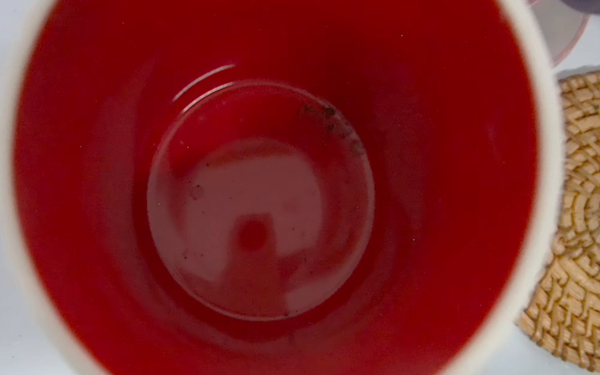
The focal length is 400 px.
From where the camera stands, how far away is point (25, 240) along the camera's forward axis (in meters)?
0.056

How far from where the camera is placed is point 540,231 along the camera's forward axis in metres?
0.063

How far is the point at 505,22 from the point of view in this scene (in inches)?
2.65

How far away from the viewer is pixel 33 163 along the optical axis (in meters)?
0.062

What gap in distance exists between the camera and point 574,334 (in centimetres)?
16.0

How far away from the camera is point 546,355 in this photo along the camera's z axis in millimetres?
163

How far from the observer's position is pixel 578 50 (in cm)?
17.9

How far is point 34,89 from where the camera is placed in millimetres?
60

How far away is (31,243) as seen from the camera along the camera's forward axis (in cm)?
5.7
